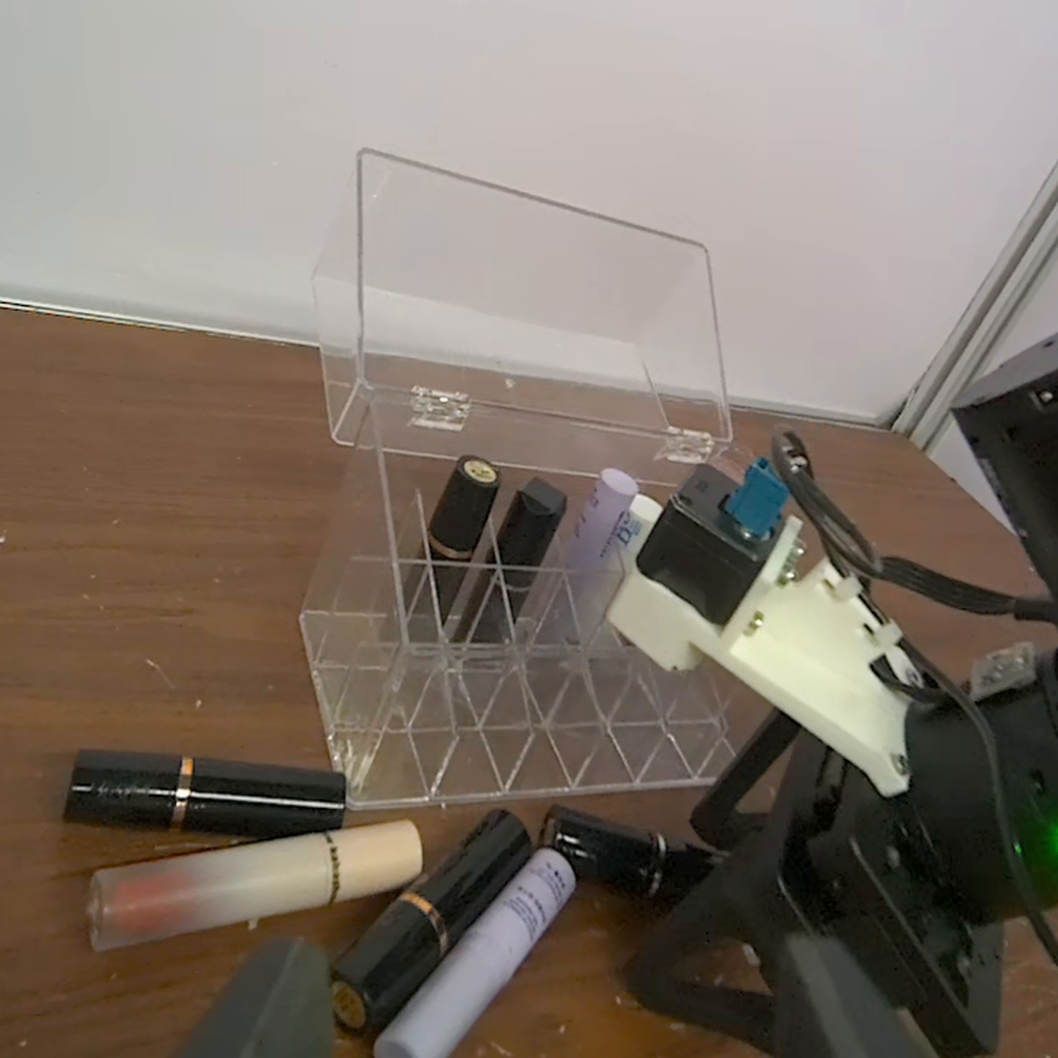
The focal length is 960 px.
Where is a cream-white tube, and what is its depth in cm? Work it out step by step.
Location: (246, 882)
Edge pixels: (87, 912), (420, 846)
Apparent size = √((420 − 87)² + (912 − 846)²) = 339 px
Real size ≈ 9.3 cm
Distance = focal length × real size ÷ apparent size = 960 × 9.3 ÷ 339 = 26.3 cm
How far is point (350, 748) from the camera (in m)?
0.339
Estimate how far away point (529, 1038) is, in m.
0.282
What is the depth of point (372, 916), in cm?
29.6
